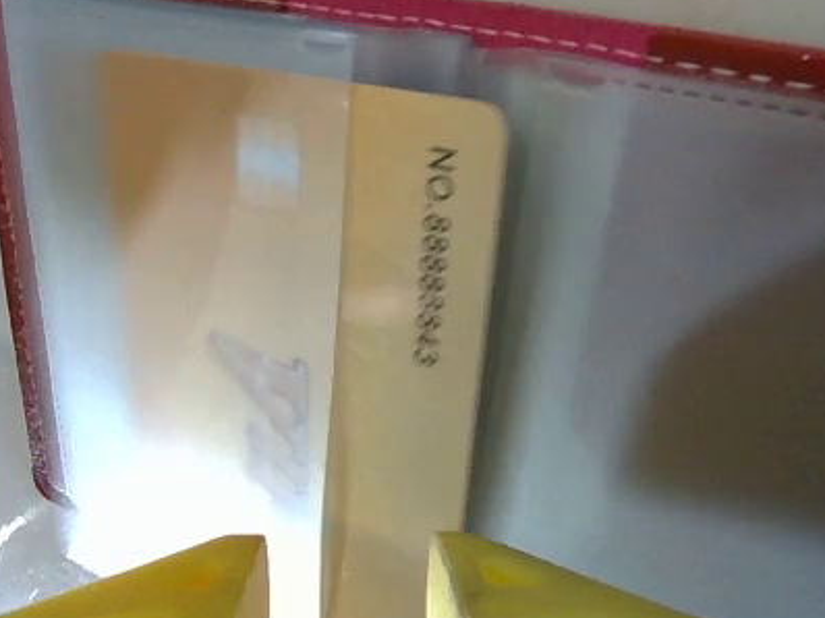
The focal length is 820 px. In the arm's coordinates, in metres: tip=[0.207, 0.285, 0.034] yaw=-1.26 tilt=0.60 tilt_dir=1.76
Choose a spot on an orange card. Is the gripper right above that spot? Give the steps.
Orange card: at (415, 411)
Going straight down, the gripper lands at: (404, 517)
Offset right in the picture ≈ 0.001 m
Offset up in the picture ≈ 0.016 m
Picture right, in the arm's axes = (cos(yaw), sin(yaw)) = (cos(-1.26), sin(-1.26)) = (0.306, -0.952)
Picture up, in the arm's axes = (-sin(yaw), cos(yaw)) = (0.952, 0.306)
Move = offset right · picture right + offset up · picture up = 0.001 · (0.306, -0.952) + 0.016 · (0.952, 0.306) = (0.016, 0.004) m
Target = tip + move = (0.207, 0.285) + (0.016, 0.004) = (0.223, 0.289) m
Length of the move = √(0.016² + 0.004²) = 0.016 m
Lined up (within 0.02 m)? 0.016 < 0.02, so yes
